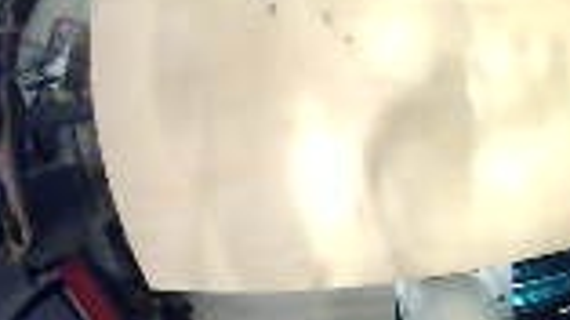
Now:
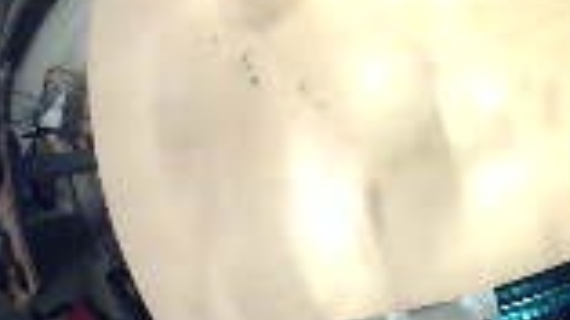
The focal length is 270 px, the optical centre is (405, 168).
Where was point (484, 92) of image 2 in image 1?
[524, 45]
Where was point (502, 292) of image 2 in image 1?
[514, 268]
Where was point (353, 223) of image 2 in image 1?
[366, 175]
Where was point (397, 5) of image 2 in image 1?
out of view
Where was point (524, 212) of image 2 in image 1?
[552, 182]
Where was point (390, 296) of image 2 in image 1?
[397, 259]
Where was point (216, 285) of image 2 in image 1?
[210, 235]
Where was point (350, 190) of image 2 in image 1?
[365, 138]
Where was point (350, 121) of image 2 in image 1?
[372, 61]
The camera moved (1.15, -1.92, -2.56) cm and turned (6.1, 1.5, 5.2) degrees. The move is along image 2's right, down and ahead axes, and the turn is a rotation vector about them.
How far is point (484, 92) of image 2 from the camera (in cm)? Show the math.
Same point in image 1: (524, 45)
Lens distortion: too large to triangulate
Estimated depth ≈ 24.6 cm
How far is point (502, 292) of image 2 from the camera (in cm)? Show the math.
Same point in image 1: (514, 268)
Lens distortion: too large to triangulate
Estimated depth ≈ 31.9 cm
